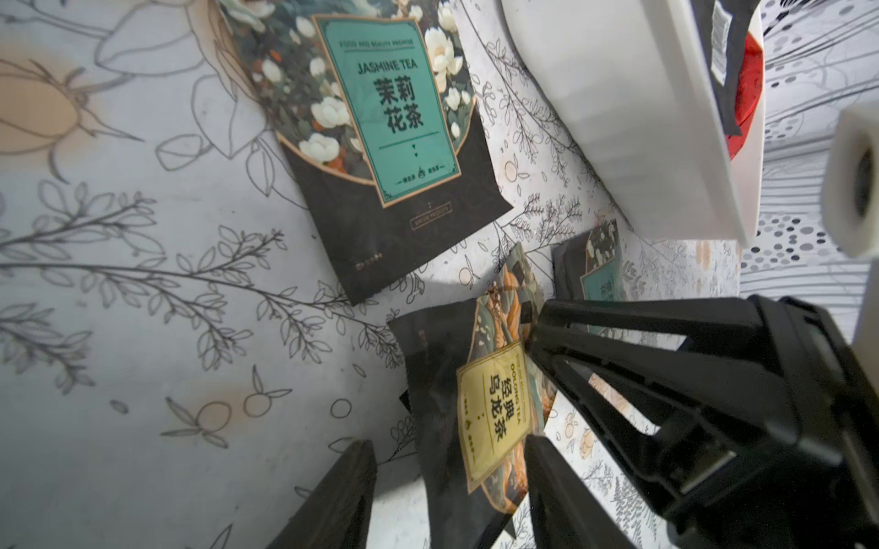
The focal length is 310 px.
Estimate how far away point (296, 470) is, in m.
0.086
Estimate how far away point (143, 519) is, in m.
0.067
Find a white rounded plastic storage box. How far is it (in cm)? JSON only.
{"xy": [611, 56], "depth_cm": 12.3}
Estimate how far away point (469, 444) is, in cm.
10.6
